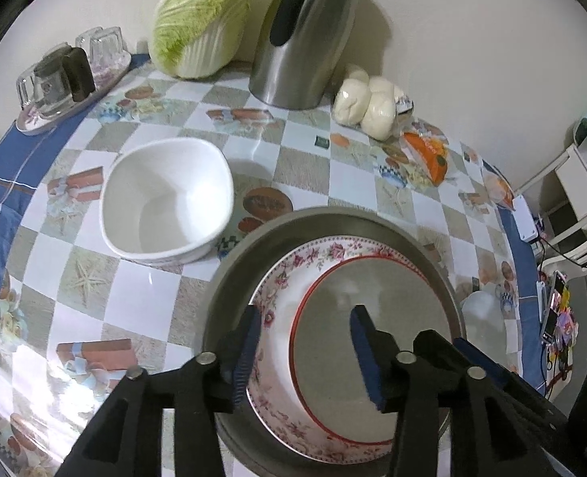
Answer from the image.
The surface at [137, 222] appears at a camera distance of 206 millimetres.
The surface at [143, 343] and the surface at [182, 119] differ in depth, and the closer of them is the surface at [143, 343].
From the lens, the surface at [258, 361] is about 150 millimetres away.
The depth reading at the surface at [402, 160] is 361 millimetres.
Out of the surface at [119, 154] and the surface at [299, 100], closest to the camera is the surface at [119, 154].
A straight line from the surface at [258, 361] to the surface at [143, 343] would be 106 millimetres long.
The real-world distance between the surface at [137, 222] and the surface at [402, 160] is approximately 381 millimetres.
